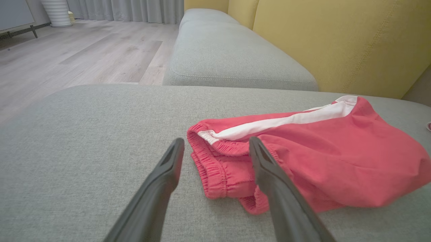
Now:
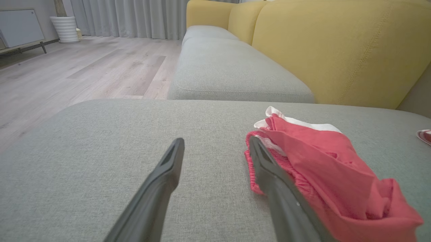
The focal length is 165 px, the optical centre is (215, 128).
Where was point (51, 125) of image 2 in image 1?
[33, 112]
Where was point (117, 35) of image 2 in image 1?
[111, 18]
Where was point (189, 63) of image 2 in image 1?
[186, 47]
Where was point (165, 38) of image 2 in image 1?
[162, 22]
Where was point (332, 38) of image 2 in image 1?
[340, 21]
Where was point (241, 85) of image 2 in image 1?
[241, 71]
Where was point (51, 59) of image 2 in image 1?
[42, 44]
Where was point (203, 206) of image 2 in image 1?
[198, 205]
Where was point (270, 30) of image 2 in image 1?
[272, 14]
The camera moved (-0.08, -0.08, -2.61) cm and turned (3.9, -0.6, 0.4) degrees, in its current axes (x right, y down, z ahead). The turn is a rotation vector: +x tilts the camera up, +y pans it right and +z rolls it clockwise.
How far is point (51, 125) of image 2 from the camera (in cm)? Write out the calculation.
Match in image 1: (33, 112)
Lens distortion: too large to triangulate
Estimated depth ≈ 29.7 cm
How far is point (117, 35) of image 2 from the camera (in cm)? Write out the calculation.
Match in image 1: (111, 18)
Lens distortion: small
Without the rotation = (111, 18) rotated by (-3.9, 0.6, -0.4) degrees = (117, 35)
Parallax in x = 117 − 117 = 0 px, too small to triangulate
Estimated depth ≈ 314.8 cm
